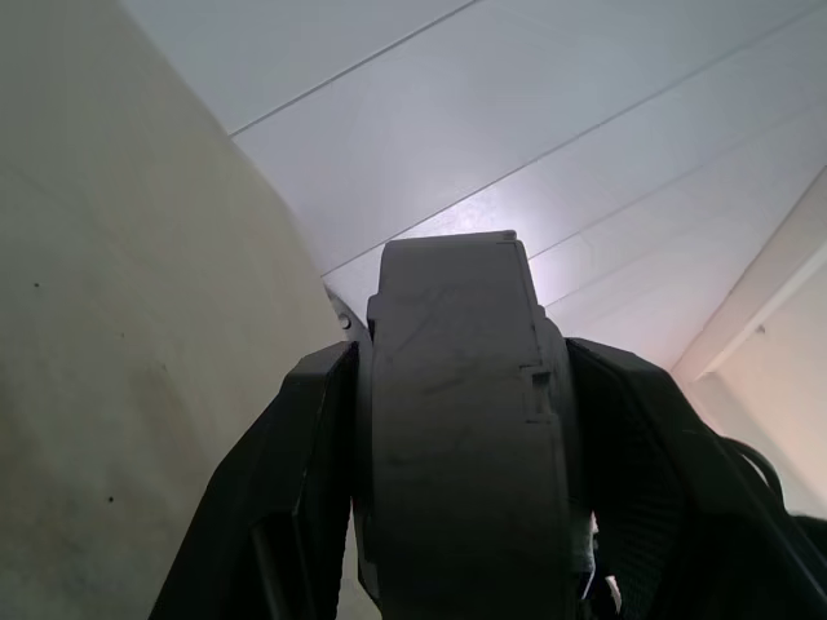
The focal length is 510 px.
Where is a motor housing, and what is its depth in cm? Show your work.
Location: (454, 428)
Opposite edges: (371, 425), (576, 425)
Apparent size = 576 - 371 = 205 px
Real size ≈ 3.3 cm
Depth = focal length * real size / apparent size = 510 * 3.3 / 205 = 8.2 cm
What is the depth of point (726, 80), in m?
0.839
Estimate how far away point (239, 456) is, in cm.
6.8
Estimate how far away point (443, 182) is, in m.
0.844
